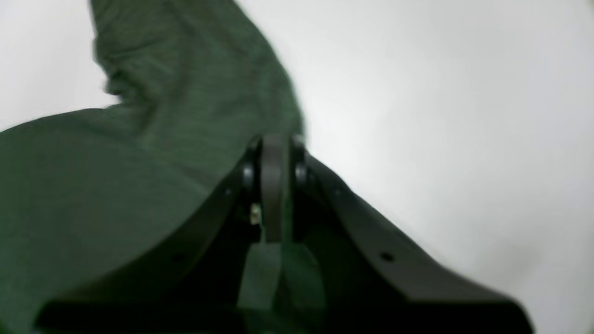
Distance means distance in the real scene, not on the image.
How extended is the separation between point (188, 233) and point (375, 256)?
47 millimetres

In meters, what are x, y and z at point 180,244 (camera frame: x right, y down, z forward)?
(-0.028, 0.019, 0.061)

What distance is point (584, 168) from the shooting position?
0.138 meters

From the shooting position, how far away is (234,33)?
17.9 centimetres

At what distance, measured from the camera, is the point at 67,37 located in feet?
0.737

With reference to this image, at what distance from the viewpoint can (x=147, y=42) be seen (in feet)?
0.626

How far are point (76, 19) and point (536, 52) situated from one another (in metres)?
0.355

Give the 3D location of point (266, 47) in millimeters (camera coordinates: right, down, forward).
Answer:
(-20, -85, 179)

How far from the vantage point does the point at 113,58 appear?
0.629ft

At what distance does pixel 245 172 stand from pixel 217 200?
0.054 ft

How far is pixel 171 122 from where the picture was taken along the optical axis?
179 millimetres

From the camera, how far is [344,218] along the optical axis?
0.072m

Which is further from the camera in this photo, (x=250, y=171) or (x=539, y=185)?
(x=539, y=185)

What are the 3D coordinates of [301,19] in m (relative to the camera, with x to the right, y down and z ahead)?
(0.004, -0.104, 0.179)

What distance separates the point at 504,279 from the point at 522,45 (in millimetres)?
138

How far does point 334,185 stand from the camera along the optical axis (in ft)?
0.291

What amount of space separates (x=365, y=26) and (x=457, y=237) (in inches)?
5.69

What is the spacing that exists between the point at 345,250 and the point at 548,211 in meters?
0.144

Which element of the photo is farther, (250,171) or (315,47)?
(315,47)

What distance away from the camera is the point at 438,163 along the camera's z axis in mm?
151

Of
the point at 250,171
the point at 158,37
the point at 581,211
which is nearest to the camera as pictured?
the point at 250,171

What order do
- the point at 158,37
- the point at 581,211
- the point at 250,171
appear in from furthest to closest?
the point at 158,37
the point at 581,211
the point at 250,171

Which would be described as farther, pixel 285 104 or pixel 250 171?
pixel 285 104
